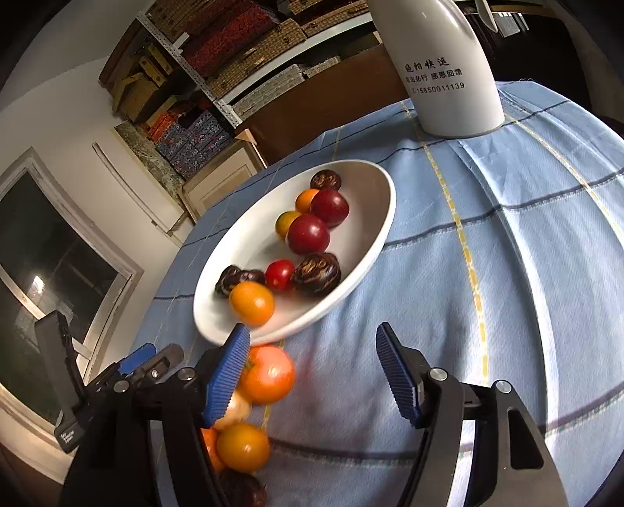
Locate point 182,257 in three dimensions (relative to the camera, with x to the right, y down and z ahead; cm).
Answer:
(-31.8, 0.5, 53.1)

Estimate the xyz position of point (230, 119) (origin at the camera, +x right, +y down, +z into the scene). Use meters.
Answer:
(-0.425, -0.710, 1.073)

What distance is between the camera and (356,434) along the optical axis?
113mm

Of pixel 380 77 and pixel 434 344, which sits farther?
pixel 380 77

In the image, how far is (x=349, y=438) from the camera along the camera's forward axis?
0.371 feet

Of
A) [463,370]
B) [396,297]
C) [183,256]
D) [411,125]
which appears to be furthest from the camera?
[183,256]

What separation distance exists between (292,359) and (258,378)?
0.042 metres

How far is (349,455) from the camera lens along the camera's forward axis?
0.342 ft

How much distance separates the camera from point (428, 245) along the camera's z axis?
17.7cm

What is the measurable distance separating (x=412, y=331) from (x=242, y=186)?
60.0 cm

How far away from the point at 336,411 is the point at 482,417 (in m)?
0.099

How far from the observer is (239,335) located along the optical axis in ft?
0.337

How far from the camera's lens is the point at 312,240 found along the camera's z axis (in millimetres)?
213

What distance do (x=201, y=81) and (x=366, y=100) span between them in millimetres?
822

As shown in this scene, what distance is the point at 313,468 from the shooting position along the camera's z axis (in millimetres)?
106

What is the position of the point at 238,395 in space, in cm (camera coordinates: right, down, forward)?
(-5.4, 10.3, 14.8)

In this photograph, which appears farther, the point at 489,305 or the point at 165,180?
the point at 165,180

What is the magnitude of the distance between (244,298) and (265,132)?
3.637 ft

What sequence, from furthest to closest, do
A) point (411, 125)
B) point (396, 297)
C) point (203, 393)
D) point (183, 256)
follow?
point (183, 256)
point (411, 125)
point (396, 297)
point (203, 393)

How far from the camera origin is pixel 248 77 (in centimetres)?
89.1

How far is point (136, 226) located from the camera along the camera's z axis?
1135 millimetres

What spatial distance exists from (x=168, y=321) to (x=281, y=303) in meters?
0.276

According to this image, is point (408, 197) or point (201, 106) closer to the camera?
point (408, 197)
